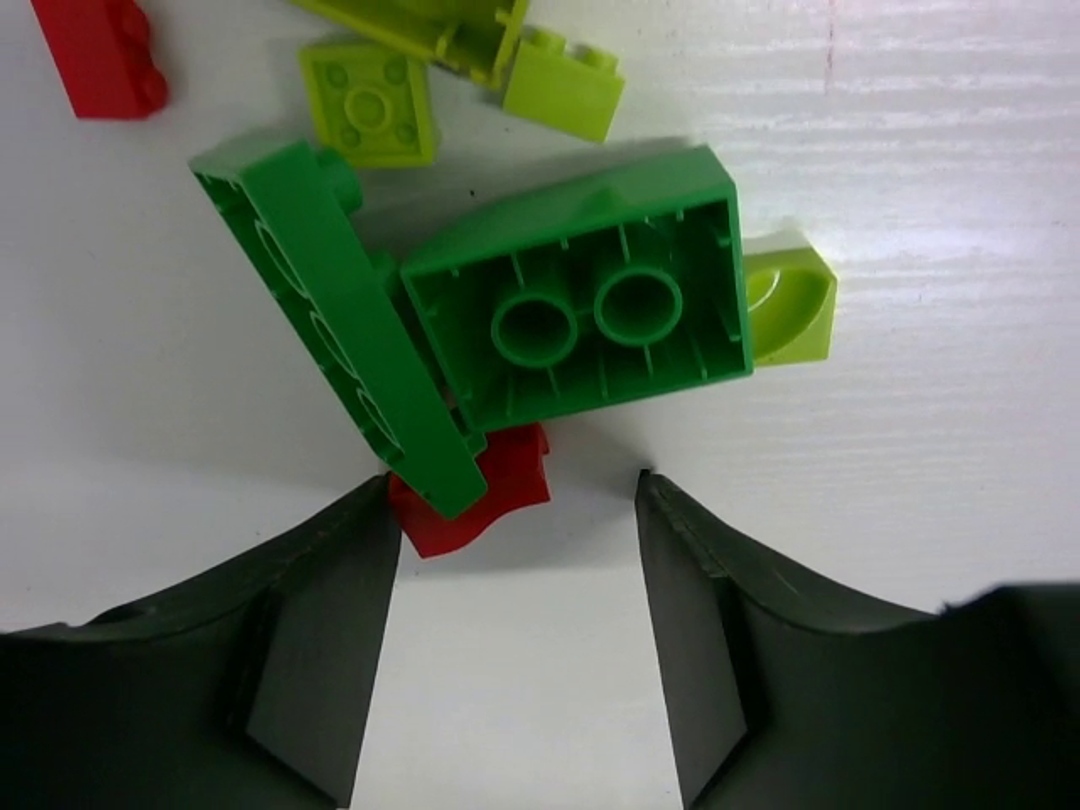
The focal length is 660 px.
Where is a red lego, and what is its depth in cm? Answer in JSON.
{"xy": [98, 37], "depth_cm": 9.0}
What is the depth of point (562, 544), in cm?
16.1
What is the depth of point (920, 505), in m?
0.154
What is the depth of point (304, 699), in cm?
9.2
